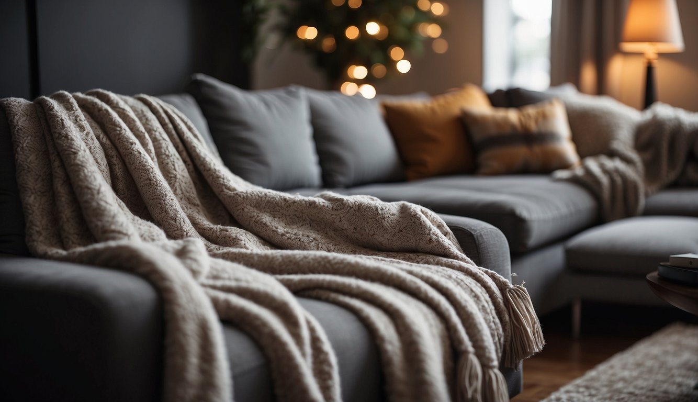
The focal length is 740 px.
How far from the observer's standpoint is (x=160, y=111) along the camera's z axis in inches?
71.9

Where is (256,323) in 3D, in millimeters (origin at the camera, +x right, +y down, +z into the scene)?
(-140, 184, 1108)

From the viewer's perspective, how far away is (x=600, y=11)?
14.6ft

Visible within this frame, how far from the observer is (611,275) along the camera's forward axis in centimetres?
246

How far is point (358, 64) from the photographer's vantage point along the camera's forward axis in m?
4.68

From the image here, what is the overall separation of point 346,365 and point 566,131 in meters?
2.41

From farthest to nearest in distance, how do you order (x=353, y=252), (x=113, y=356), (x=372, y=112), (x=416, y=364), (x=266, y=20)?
(x=266, y=20) > (x=372, y=112) > (x=353, y=252) > (x=416, y=364) > (x=113, y=356)

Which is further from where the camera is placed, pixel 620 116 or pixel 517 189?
pixel 620 116

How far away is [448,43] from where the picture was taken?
17.1 feet

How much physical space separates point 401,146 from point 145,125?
1586 mm

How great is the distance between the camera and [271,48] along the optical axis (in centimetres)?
521

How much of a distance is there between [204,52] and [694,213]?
10.1 feet

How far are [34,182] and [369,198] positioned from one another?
0.72m

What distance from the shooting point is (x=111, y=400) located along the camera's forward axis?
40.5 inches

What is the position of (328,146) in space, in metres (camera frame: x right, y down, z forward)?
(-0.08, -0.21, 2.77)

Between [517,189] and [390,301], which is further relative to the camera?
[517,189]

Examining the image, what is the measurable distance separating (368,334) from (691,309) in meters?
0.75

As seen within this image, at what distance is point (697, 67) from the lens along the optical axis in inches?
169

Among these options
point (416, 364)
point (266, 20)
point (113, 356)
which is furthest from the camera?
point (266, 20)

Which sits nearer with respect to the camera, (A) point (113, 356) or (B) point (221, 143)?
(A) point (113, 356)

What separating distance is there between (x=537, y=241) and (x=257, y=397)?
58.7 inches

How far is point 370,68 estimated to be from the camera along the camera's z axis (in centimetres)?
471

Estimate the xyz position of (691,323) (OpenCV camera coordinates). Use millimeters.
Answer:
(1249, 447, 2688)
